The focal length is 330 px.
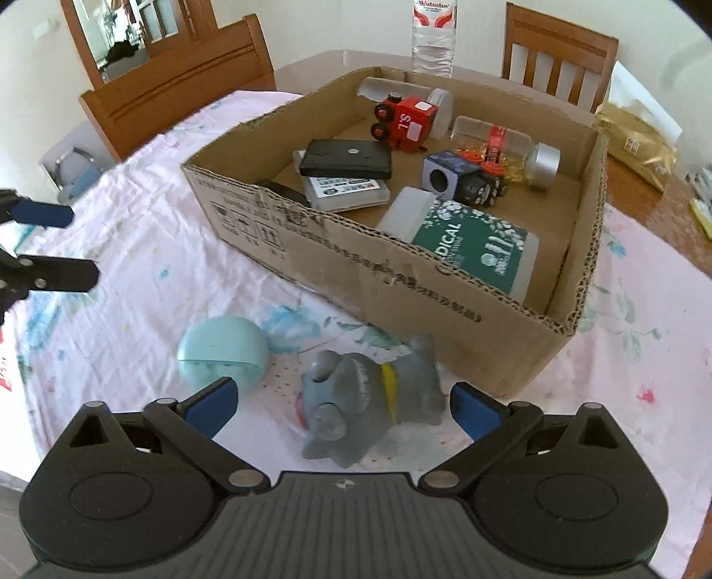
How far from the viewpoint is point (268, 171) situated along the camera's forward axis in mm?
266

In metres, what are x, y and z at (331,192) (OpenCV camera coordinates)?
(-0.009, -0.078, 0.219)

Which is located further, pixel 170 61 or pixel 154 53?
pixel 154 53

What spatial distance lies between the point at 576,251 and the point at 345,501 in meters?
0.18

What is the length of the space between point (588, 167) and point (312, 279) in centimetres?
26.8

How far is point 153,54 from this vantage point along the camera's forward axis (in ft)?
5.31

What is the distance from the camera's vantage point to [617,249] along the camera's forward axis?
0.21 m

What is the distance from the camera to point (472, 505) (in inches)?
1.88

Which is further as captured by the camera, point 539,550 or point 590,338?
point 590,338

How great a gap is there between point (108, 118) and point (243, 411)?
565 mm

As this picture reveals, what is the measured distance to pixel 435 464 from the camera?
153mm

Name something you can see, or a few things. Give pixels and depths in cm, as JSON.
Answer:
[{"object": "pale blue round case", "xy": [223, 352], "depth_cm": 17.8}, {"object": "cardboard box", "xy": [401, 285], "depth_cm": 14.4}, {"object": "grey toy dog", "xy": [370, 401], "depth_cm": 13.3}]

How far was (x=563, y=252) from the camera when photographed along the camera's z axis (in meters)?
0.20

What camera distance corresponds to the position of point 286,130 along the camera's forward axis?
0.26 m

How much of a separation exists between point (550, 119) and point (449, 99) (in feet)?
0.33

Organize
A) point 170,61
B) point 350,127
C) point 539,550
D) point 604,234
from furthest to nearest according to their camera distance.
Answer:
point 170,61 > point 350,127 > point 604,234 > point 539,550

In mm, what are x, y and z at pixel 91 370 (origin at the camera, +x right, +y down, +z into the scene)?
(-202, 51, 204)

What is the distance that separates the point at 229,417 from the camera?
0.12 m
